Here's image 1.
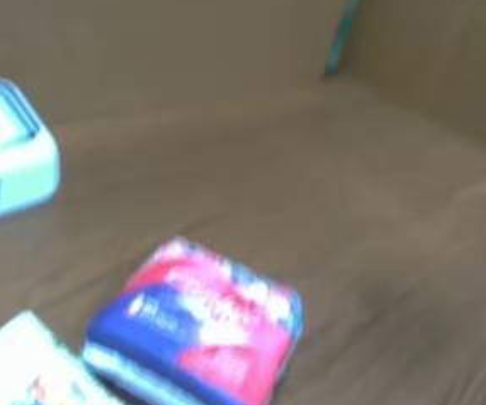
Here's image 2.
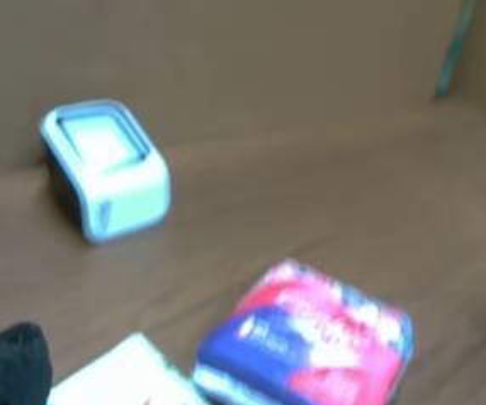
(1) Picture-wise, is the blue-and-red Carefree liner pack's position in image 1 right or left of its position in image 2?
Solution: left
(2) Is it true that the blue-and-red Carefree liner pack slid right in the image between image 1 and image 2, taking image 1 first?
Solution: yes
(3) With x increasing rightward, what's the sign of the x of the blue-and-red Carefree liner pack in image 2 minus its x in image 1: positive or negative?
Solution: positive
